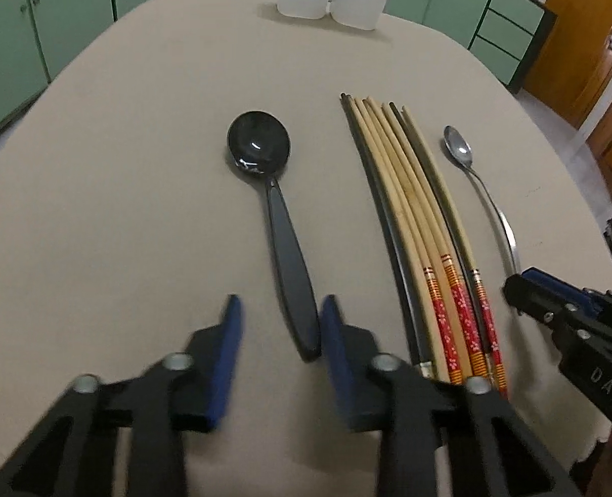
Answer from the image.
1. how far between the black plastic spoon at pixel (281, 222) and the beige table at pixel (104, 202)
about 9.7cm
2. how far between the point at (198, 312) and the point at (286, 484)
about 8.1cm
3. how far between the point at (162, 123) and the point at (58, 189)
about 8.1cm
4. how far between the point at (126, 38) and the point at (64, 294)
about 30.6cm
5. please estimate depth for the black plastic spoon at pixel (281, 222)
about 14.8cm
6. The beige table at pixel (104, 202) is less than 9.7cm from camera, true? Write 1 for yes and 0 for no.
0
7. How far does the point at (126, 38) lie from the point of view of this shot?
about 24.7cm
